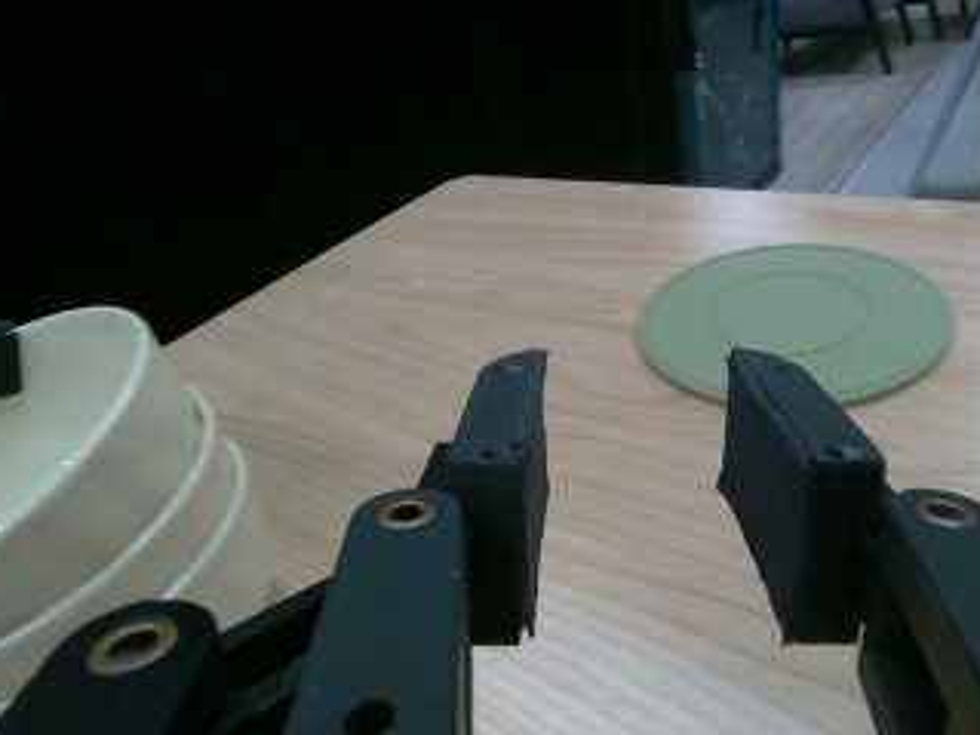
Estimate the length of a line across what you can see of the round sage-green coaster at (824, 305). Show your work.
Physical size: about 15.5 cm
Edges: (640, 322), (950, 322)
Size in the image = 950 - 640 = 310 px
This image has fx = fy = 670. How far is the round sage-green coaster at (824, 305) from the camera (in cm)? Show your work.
Depth = focal length * physical size / size in the image = 670 * 15.5 / 310 = 33.5 cm
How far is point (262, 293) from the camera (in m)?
0.520
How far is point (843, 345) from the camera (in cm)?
32.1
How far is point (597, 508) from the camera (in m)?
0.271
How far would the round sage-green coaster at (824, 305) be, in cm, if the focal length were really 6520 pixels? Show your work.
Depth = focal length * physical size / size in the image = 6520 * 15.5 / 310 = 326.0 cm
